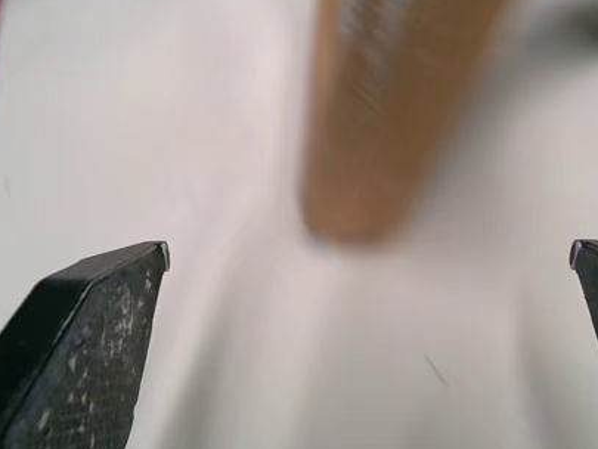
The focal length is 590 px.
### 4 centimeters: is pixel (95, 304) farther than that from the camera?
Yes

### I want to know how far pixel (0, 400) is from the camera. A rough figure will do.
Approx. 6 centimeters

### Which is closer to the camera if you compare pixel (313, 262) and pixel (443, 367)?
Pixel (443, 367)

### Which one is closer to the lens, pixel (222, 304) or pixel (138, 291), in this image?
Pixel (138, 291)

